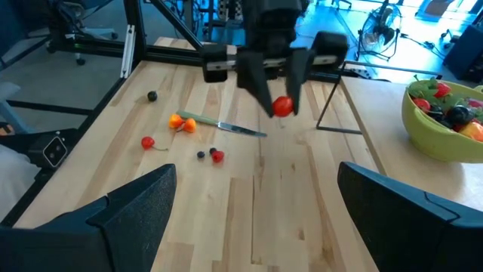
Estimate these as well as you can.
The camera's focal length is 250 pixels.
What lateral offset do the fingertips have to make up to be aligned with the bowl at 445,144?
Right 24.2 cm
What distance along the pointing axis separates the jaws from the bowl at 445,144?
18.1 cm
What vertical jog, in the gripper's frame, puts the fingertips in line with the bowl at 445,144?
Down 6.0 cm
